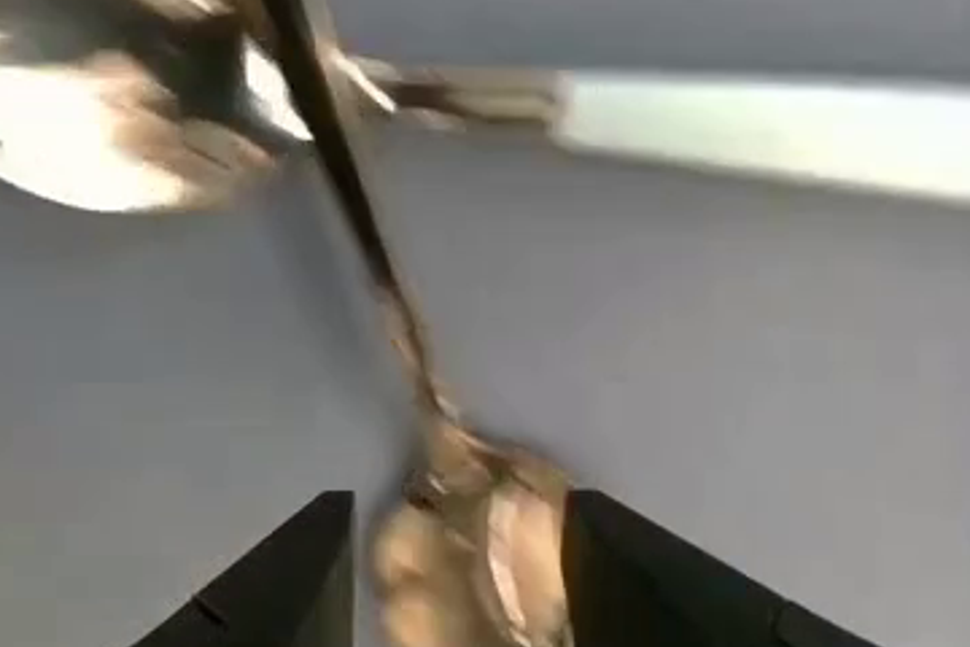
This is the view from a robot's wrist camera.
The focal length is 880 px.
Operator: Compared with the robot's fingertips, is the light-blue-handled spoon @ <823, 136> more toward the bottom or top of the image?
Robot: top
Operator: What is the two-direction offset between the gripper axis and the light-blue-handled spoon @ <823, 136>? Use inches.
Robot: right: 1.8 inches / up: 1.9 inches
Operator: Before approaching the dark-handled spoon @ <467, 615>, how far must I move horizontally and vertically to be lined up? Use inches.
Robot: left: 0.0 inches / down: 1.0 inches
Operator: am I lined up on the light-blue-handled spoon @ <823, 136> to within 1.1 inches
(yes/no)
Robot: no
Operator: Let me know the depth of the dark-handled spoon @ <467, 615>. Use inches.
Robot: 5.4 inches
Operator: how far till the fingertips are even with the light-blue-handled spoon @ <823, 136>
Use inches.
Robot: 1.0 inches
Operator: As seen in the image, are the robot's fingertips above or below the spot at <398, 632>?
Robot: above
